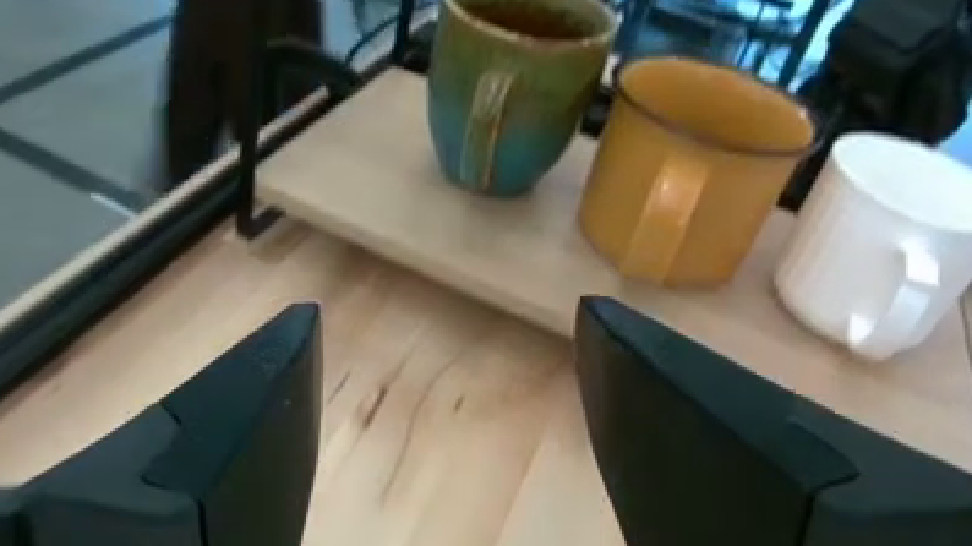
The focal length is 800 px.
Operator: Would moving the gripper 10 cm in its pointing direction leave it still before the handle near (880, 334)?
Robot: Yes
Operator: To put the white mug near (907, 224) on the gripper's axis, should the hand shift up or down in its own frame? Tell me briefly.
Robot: It's down.
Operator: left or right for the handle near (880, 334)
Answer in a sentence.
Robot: Horizontally, the handle near (880, 334) is offset from the gripper to the right.
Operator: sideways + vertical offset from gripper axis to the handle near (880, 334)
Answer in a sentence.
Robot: Move the gripper 228 mm to the right and 132 mm down.
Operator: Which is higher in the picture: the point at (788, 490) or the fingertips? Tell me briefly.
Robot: In the picture, the fingertips appear higher than the point at (788, 490).
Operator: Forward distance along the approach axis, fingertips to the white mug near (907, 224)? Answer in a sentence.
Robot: Along where the gripper points, the separation between its tips and the white mug near (907, 224) is 241 mm.
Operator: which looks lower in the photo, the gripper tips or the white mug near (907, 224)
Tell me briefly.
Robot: In the photo, the gripper tips appear lower than the white mug near (907, 224).
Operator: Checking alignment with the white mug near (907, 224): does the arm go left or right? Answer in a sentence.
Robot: From the hand's current position, the white mug near (907, 224) is to the right.
